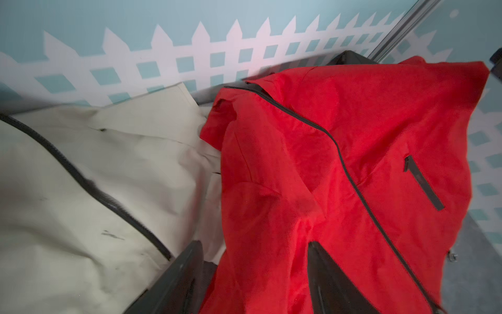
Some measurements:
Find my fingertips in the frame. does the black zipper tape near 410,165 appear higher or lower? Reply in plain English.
The black zipper tape near 410,165 is higher in the frame.
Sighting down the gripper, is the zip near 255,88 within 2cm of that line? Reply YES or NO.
NO
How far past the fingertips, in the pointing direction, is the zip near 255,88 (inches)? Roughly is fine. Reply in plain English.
The fingertips would draw level with the zip near 255,88 after a forward move of 11in.
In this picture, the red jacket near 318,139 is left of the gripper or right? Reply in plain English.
To bring the tool in line with the red jacket near 318,139, nudge it right.
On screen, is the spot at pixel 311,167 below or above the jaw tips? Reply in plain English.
The spot at pixel 311,167 appears above the jaw tips in the photo.
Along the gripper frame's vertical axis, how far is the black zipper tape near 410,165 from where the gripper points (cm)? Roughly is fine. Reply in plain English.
The TCP, moving up or down in gripper coordinates to center on the black zipper tape near 410,165, needs to go 8cm down.
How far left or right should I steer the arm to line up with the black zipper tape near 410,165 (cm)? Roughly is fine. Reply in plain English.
Compared with the fingertips, the black zipper tape near 410,165 sits off to the side by 29cm right.
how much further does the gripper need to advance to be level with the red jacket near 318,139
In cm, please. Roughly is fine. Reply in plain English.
Depth-wise, along the approach, the red jacket near 318,139 lies in front of the fingers by 22cm.
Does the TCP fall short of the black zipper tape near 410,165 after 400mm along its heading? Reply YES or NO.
NO
